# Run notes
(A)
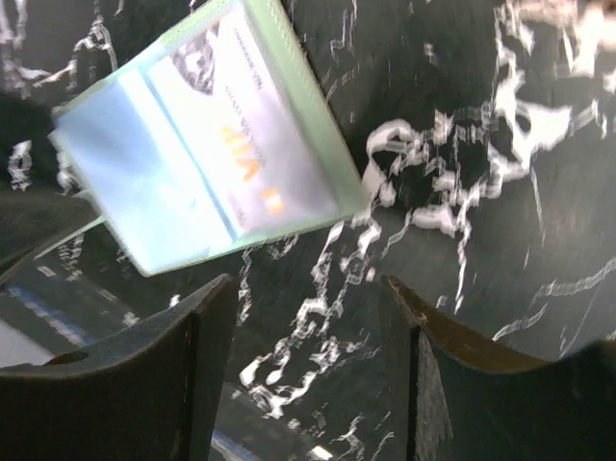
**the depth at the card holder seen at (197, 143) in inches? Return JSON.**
{"value_in": 7.8}

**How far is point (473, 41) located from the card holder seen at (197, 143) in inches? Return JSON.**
{"value_in": 4.9}

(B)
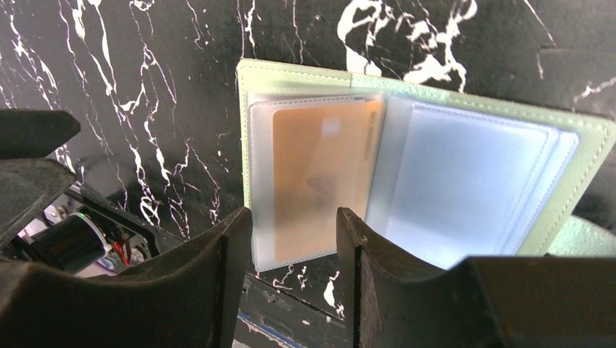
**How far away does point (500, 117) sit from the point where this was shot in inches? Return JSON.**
{"value_in": 4.9}

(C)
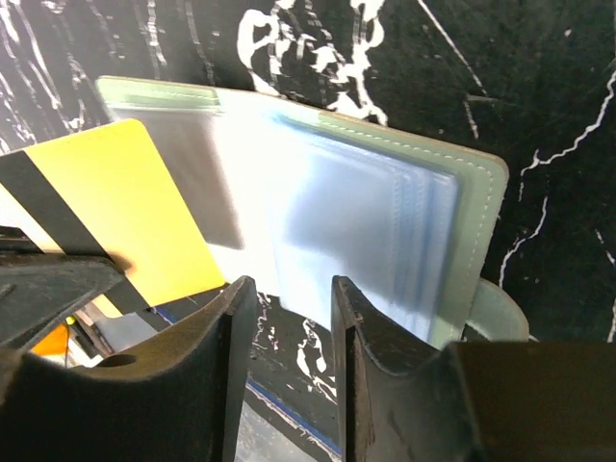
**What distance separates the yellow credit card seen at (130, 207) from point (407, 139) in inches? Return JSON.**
{"value_in": 3.8}

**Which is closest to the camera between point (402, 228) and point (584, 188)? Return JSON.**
{"value": "point (584, 188)"}

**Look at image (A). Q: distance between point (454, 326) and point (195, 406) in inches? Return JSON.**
{"value_in": 2.5}

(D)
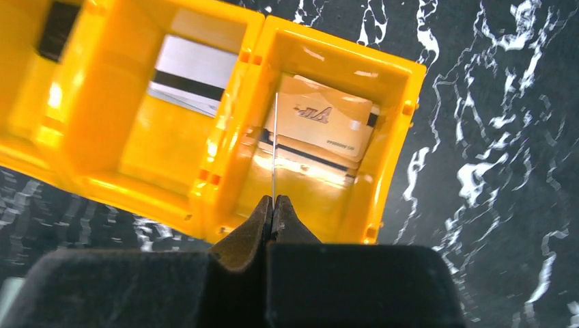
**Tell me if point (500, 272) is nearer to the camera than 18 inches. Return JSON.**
{"value": true}

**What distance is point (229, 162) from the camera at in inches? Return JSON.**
{"value_in": 8.1}

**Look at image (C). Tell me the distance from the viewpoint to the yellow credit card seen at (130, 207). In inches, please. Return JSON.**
{"value_in": 5.7}

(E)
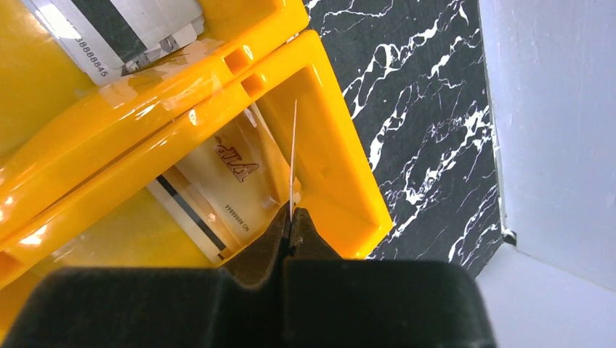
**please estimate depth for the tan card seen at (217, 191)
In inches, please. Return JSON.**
{"value_in": 7.3}

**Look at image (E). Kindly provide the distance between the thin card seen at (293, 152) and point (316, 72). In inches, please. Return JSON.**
{"value_in": 2.8}

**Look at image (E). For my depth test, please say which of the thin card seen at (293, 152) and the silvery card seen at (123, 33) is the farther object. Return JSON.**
{"value": "thin card"}

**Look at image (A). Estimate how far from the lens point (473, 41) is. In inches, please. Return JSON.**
{"value_in": 5.5}

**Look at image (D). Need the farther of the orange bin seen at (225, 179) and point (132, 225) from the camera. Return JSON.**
{"value": "point (132, 225)"}

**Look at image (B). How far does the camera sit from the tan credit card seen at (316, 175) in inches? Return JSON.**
{"value_in": 5.6}

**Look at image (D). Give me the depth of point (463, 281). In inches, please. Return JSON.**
{"value_in": 10.7}

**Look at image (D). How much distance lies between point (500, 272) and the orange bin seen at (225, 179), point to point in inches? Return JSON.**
{"value_in": 10.4}

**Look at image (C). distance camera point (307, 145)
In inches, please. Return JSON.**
{"value_in": 5.4}

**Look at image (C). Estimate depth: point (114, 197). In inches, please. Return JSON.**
{"value_in": 5.6}

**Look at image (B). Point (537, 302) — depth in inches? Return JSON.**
{"value_in": 1.2}

